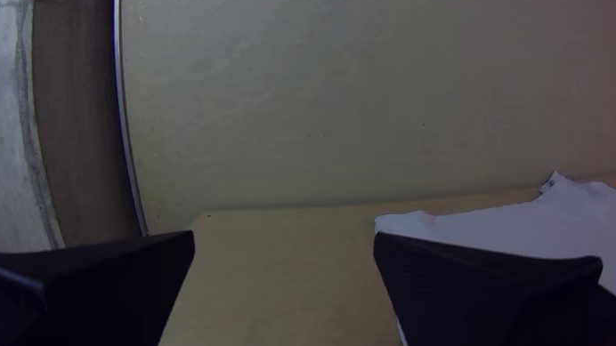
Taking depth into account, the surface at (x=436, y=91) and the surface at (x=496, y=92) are 0.140m apart.
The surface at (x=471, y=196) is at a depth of 0.534m.
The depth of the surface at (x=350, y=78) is 0.536m.
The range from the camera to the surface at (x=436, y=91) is 0.533m.
